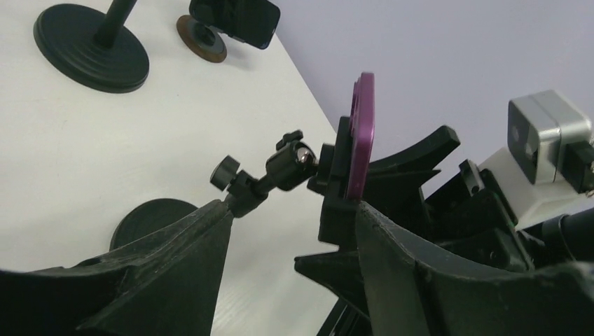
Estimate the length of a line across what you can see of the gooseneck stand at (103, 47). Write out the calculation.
Real size ≈ 10.7 cm
Edges: (42, 52), (141, 44)
Size in pixels = √((141 − 42)² + (52 − 44)²) = 99 px
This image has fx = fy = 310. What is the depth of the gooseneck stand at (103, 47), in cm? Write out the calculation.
Depth = focal length × real size ÷ size in pixels = 310 × 10.7 ÷ 99 = 33.5 cm
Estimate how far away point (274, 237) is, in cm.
43.5
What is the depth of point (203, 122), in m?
0.431
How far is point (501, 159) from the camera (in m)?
0.203
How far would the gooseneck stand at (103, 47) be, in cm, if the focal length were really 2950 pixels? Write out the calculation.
Depth = focal length × real size ÷ size in pixels = 2950 × 10.7 ÷ 99 = 318.8 cm
